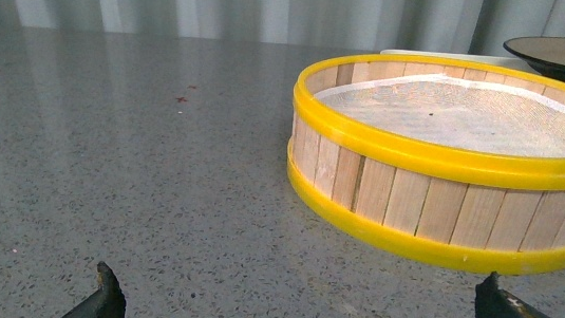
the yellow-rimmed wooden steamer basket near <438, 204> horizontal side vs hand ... right
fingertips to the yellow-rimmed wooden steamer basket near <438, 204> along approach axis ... 10.9 centimeters
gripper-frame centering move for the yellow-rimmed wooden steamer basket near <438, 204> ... right by 8.3 centimeters, down by 3.6 centimeters
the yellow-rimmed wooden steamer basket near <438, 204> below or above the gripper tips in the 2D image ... above
